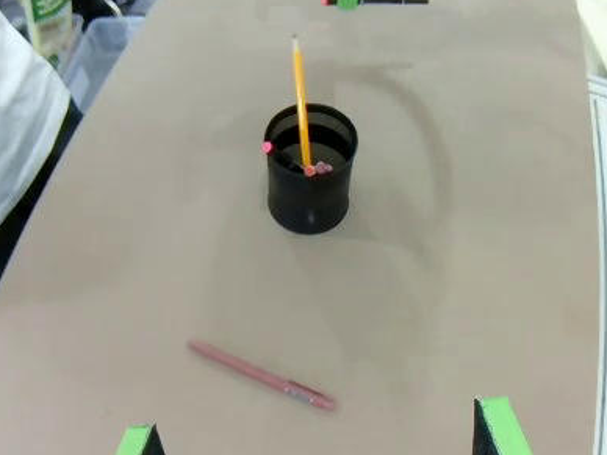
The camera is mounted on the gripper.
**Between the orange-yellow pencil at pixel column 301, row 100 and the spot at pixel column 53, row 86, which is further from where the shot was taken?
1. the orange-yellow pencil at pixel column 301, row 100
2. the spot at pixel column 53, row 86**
2

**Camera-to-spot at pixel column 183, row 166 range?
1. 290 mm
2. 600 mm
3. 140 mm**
2

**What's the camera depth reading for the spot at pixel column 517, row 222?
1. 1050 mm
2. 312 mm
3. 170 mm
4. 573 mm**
4

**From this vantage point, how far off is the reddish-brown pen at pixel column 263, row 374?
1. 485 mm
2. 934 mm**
1

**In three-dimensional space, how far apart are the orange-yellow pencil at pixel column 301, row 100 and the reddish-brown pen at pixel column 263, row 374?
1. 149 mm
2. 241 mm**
2

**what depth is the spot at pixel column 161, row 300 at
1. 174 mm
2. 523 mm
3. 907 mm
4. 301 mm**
2

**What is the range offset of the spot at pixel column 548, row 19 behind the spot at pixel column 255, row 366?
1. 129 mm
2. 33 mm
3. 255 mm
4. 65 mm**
3

